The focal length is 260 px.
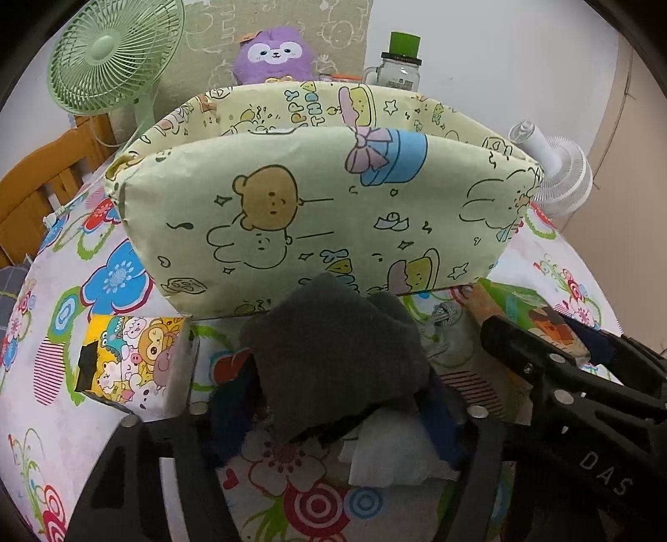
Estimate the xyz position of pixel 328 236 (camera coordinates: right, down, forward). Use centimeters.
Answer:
(-0.3, -2.1, 9.4)

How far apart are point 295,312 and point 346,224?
0.125 feet

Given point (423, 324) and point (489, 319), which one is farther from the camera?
point (423, 324)

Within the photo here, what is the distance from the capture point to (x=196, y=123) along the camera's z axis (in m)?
0.128

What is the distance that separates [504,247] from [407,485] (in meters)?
0.142

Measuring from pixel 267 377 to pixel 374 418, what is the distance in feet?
0.144

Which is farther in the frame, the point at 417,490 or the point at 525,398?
the point at 525,398

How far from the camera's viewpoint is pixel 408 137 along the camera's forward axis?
7.0 cm

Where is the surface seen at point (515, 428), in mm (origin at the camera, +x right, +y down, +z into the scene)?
(59, 45, 60)

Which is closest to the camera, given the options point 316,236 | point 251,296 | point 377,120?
point 316,236

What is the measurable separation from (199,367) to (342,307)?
0.086 metres

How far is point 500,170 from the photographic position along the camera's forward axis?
0.083 meters

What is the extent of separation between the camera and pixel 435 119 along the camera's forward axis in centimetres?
15.9

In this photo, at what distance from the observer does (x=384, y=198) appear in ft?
0.283

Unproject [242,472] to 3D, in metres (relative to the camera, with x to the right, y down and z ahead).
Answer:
(-0.043, 0.083, 0.090)

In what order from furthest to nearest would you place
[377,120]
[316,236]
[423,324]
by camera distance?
[377,120], [423,324], [316,236]

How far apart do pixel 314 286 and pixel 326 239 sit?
0.020 m

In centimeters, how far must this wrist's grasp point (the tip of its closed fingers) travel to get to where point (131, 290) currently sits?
15.1

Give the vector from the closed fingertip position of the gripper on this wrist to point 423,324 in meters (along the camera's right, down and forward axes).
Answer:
(0.052, -0.015, 0.014)

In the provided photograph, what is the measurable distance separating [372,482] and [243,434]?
0.054 metres

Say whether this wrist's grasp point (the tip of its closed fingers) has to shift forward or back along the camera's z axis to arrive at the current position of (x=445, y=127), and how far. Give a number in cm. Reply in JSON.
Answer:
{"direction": "forward", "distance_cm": 2.1}

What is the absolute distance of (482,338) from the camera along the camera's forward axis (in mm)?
109

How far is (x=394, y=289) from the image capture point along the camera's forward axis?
139 millimetres

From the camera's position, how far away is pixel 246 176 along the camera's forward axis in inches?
2.57

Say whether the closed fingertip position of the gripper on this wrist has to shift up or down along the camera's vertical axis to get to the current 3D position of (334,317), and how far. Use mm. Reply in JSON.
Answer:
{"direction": "up", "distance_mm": 25}

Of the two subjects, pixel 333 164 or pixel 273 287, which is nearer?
pixel 333 164

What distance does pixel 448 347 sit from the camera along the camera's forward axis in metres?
0.137
